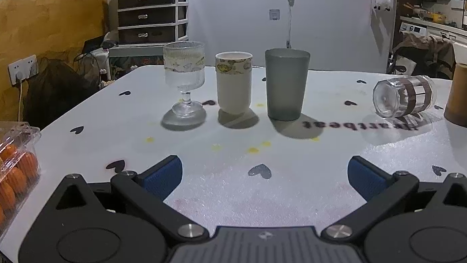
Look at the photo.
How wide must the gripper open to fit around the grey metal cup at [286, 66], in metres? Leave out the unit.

0.06

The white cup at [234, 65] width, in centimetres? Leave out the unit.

6

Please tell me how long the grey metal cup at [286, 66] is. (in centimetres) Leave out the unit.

12

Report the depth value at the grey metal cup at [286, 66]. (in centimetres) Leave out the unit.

38

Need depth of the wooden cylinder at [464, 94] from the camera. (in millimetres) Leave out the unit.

382

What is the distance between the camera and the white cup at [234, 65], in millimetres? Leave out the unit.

394

